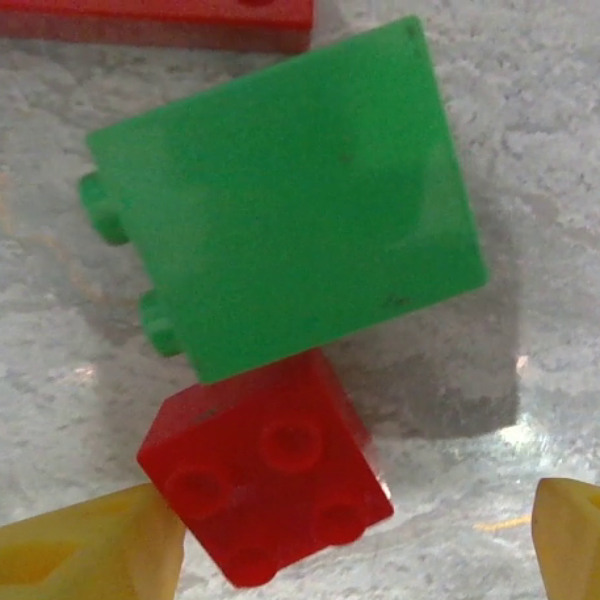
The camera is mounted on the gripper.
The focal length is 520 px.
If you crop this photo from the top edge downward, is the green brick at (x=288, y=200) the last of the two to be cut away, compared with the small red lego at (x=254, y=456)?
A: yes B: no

B

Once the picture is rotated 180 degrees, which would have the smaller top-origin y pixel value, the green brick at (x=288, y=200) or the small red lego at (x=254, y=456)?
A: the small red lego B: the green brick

A

